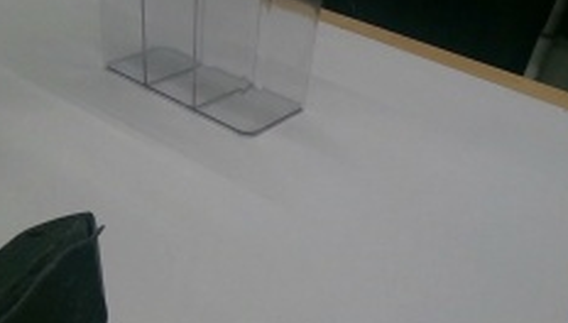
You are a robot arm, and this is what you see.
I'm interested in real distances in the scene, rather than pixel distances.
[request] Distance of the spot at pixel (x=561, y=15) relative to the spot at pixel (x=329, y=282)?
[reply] 159.7 cm.
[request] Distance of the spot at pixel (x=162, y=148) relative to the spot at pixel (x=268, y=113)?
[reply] 6.8 cm.
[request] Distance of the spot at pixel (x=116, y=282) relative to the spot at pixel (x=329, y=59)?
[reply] 27.3 cm.
